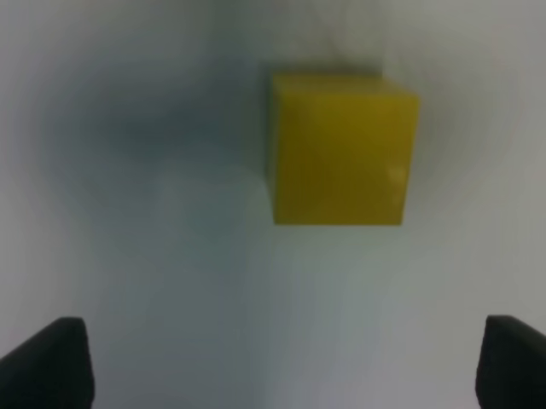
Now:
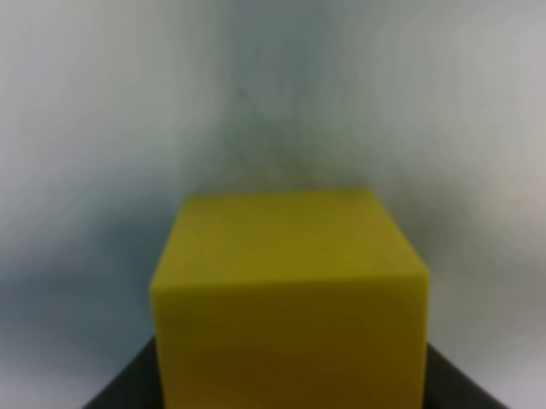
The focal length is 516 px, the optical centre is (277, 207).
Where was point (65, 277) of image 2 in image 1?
[174, 138]
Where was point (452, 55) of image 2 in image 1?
out of view
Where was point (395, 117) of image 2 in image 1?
[388, 28]
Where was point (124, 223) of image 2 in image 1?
[215, 101]
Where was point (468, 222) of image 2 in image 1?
[433, 100]
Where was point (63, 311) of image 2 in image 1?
[172, 162]
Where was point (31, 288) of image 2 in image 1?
[152, 145]
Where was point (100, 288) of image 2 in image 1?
[197, 146]
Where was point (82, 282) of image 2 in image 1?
[185, 141]
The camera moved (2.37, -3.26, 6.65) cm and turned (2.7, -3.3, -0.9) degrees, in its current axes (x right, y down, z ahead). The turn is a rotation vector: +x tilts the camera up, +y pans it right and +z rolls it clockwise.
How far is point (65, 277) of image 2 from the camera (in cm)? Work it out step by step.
In image 1: (174, 138)
Lens distortion: small
Corrected for the turn = (174, 138) rotated by (-2.7, 3.3, 0.9) degrees = (206, 162)
Disparity in x = 206 - 65 = 141 px
Pixels from centre = 206 - 277 = -71 px
Depth = (focal length * move right - pixels from centre * move ahead) / disparity = (516 * 2.37 - (-71) * 6.65) / 141 = (1222.92 - (-472.15)) / 141 = 1695.07 / 141 = 12.0 cm
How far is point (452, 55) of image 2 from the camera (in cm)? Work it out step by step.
In image 1: out of view, so can't triangulate
Depth: about 10.8 cm
